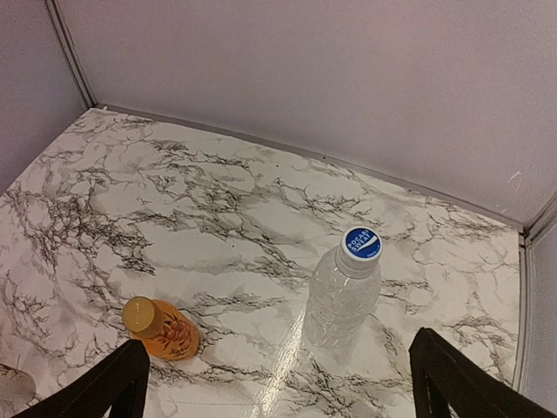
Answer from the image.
Prompt: So is the spot at pixel (404, 322) further from the camera than 10 cm, would you say?
Response: yes

Prompt: Taking depth into account, what's the distance between the spot at pixel (222, 50) and the spot at pixel (404, 322)?
Response: 53.1 cm

Prompt: Tell me how far into the scene the spot at pixel (258, 28) sits, measured from the camera.
Response: 43.0 cm

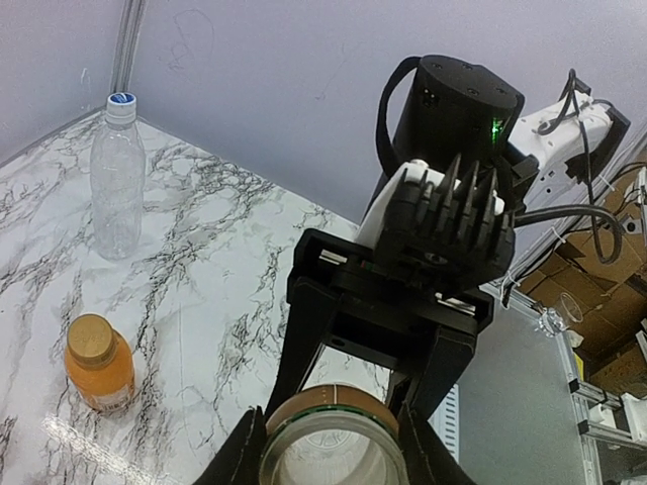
Prompt: So is the spot at pixel (265, 290) further from the camera than 70 cm, would you say?
Response: no

Prompt: Taking depth into account, what's the distance between the spot at pixel (163, 321) and the spot at pixel (205, 294)?
Response: 7.0 cm

Prompt: Tell me how far into the scene the spot at pixel (57, 421) sits, measured from the camera.
Response: 23.0 cm

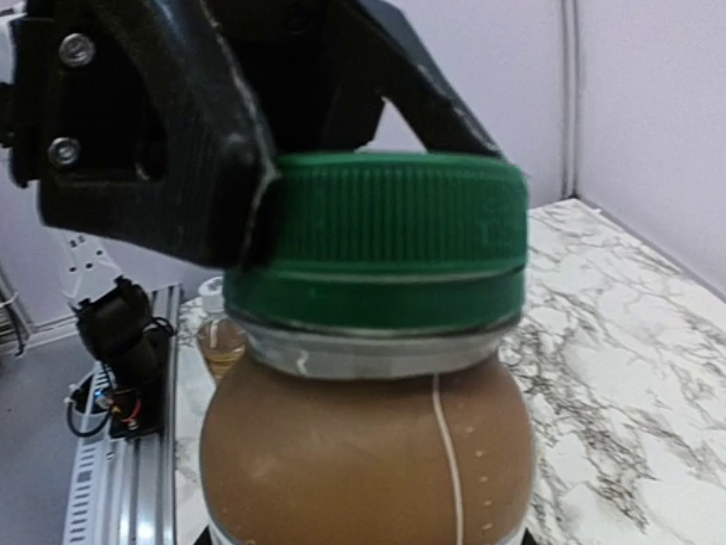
Prompt: So is the spot at pixel (4, 240) further from the camera than 30 cm, would you say?
Response: yes

Prompt: Taking depth into account, what's the distance between the spot at pixel (384, 41) and the spot at pixel (460, 320)?
Response: 7.1 cm

Prompt: Tell me how far into the scene the spot at pixel (140, 213) sits, measured from the camera.
Response: 6.4 cm

